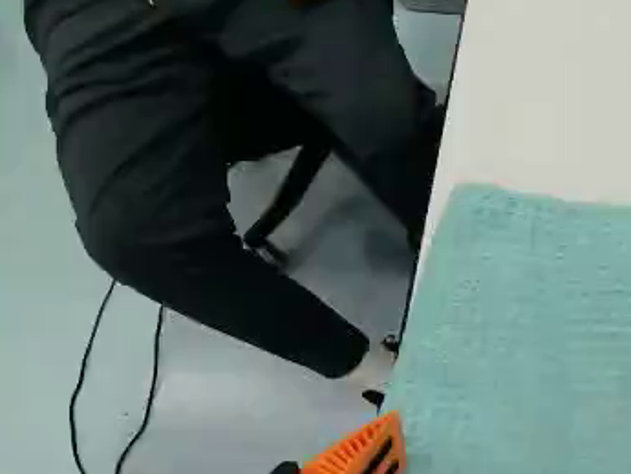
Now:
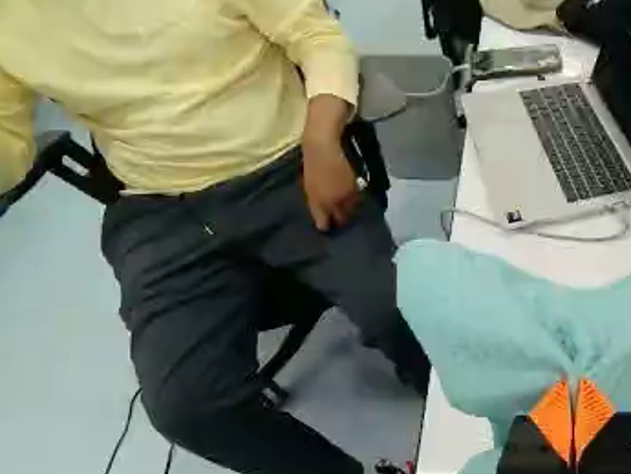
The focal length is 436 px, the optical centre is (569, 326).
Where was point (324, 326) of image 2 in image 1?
[327, 180]
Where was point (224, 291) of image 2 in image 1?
[172, 89]
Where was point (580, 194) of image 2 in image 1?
out of view
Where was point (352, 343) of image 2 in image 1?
[360, 203]
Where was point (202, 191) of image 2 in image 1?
out of view
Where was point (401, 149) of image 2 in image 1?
out of view
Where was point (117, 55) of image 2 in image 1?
out of view
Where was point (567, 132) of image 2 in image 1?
out of view
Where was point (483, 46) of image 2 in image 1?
out of view
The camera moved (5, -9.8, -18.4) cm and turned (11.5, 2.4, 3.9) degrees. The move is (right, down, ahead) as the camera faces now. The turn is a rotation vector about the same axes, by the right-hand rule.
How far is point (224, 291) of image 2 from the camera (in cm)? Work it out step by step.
In image 1: (172, 89)
Lens distortion: too large to triangulate
Depth ≈ 76.5 cm
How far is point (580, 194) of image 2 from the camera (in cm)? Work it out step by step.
In image 1: out of view, so can't triangulate
Depth ≈ 59.1 cm
